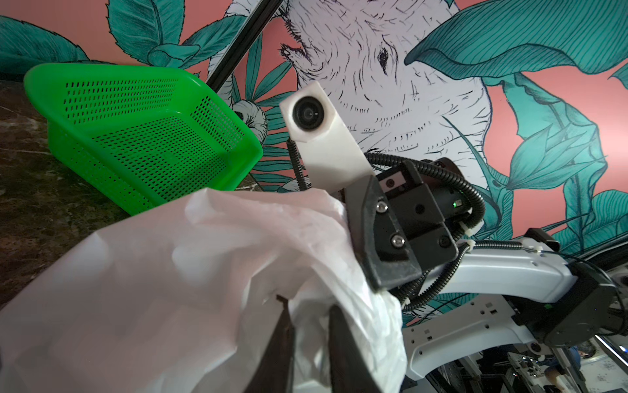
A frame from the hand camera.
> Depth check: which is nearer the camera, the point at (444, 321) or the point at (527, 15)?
point at (444, 321)
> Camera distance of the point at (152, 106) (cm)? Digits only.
49.0
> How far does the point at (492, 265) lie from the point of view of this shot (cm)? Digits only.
25.5
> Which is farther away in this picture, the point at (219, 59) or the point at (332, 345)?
point at (219, 59)
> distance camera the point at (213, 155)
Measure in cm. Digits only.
58.1
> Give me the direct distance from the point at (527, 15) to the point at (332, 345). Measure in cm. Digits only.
74.4
